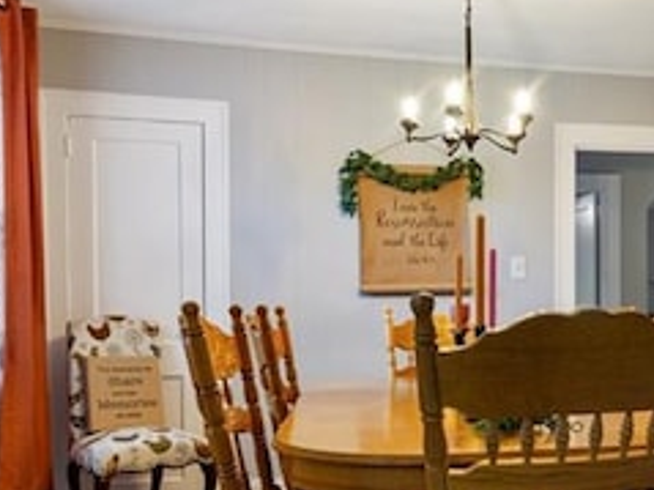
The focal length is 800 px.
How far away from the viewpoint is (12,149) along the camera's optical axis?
3.94 meters

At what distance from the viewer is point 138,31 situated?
437 centimetres

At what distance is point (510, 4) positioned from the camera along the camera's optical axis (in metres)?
3.58

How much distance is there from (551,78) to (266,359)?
2838 mm

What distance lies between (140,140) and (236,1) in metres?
0.91

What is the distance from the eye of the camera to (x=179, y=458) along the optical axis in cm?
361

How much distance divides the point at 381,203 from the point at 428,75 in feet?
2.47

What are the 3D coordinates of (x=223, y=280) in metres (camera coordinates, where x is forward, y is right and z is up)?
(4.30, -0.48, -0.19)

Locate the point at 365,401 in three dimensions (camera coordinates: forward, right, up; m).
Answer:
(2.45, 0.13, -0.48)

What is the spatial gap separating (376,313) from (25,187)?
1.69 meters

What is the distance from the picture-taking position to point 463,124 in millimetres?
2897

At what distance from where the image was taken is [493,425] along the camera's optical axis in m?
1.20

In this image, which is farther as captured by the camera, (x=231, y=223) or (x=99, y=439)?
(x=231, y=223)

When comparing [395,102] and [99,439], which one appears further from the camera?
[395,102]

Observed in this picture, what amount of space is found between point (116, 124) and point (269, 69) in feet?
2.60

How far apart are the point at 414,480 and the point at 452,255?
2.92 m

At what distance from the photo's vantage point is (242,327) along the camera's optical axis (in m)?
2.25

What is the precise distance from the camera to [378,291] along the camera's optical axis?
4.32 metres

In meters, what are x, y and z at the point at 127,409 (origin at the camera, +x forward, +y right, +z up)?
(4.02, -0.88, -0.78)

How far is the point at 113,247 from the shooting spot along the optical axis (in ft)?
14.1
